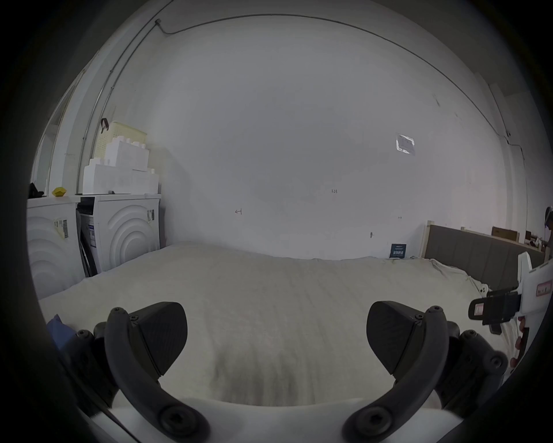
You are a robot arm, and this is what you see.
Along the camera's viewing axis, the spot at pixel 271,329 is thirty-eight centimetres out.
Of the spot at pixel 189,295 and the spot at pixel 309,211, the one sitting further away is the spot at pixel 309,211.
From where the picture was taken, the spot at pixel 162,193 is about one hundred eight centimetres away.
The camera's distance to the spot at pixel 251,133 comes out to one hundred two centimetres.
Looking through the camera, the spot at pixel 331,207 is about one hundred eight centimetres away.
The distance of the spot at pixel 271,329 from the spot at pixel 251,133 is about one hundred twelve centimetres.
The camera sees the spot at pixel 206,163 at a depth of one hundred five centimetres.
